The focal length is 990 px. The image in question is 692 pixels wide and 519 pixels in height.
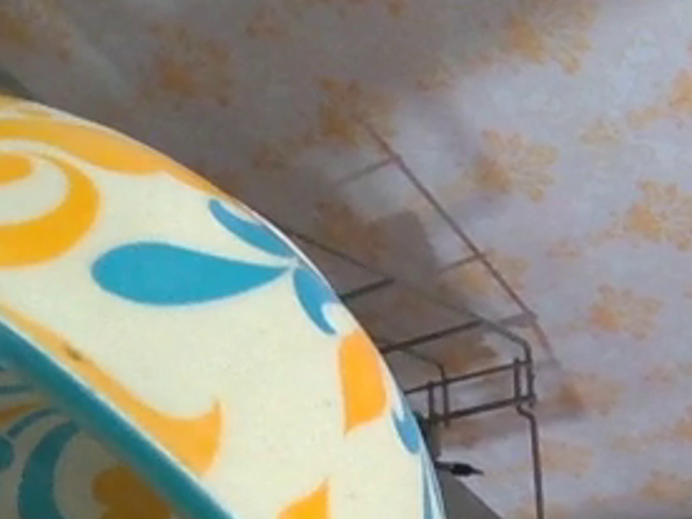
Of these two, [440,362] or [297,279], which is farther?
[440,362]

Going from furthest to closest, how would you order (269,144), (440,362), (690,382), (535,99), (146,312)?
(440,362)
(690,382)
(269,144)
(535,99)
(146,312)

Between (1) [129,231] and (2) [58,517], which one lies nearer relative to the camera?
(1) [129,231]

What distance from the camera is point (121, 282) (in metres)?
0.077

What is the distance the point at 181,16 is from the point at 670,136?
271 mm

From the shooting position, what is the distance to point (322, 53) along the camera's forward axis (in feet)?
1.817

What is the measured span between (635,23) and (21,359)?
476 millimetres

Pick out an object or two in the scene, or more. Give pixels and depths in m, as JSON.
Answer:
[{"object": "swirled bowl", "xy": [28, 442], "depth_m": 0.152}]

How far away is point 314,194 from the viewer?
63.2 centimetres

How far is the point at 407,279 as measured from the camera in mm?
671

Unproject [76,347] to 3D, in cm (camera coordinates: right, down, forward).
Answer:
(-1.8, 0.6, 6.8)

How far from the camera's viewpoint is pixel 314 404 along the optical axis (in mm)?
85

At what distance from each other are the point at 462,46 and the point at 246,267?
45.7cm

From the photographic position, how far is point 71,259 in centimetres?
7.6

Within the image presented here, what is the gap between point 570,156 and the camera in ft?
1.852

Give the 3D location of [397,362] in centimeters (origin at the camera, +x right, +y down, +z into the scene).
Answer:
(3.9, 7.8, 73.9)

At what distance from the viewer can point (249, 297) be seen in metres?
0.088

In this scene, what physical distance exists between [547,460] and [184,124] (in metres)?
0.402
